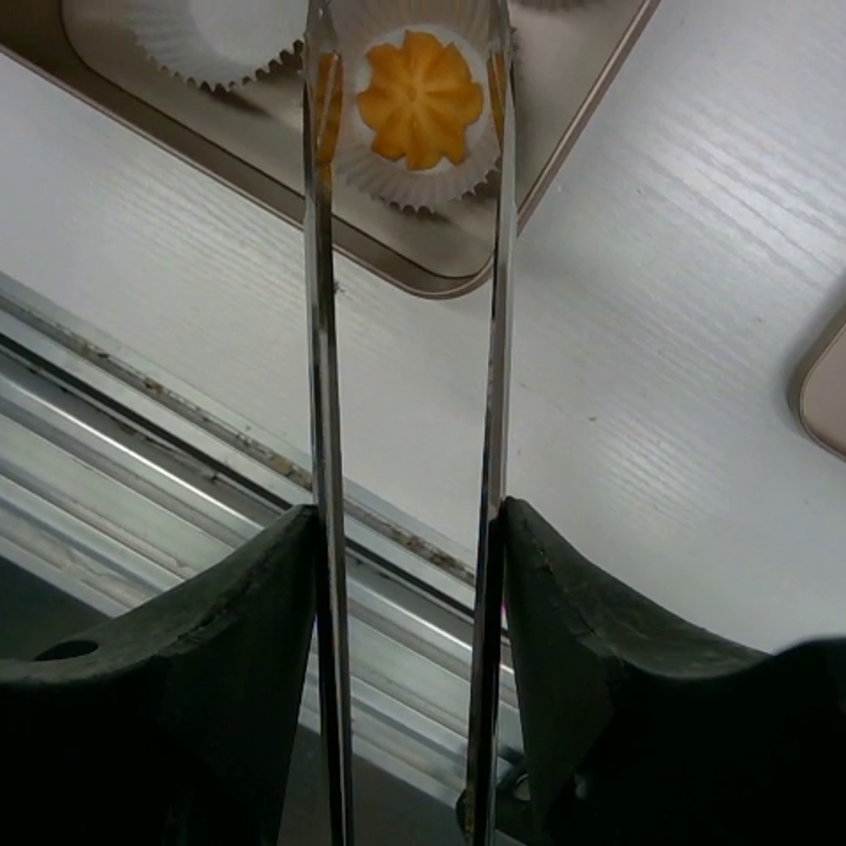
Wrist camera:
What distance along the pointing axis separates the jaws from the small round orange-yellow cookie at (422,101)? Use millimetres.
153 mm.
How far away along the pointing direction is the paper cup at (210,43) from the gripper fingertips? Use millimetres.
173 mm.
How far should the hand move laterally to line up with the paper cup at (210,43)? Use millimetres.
Left 71 mm.
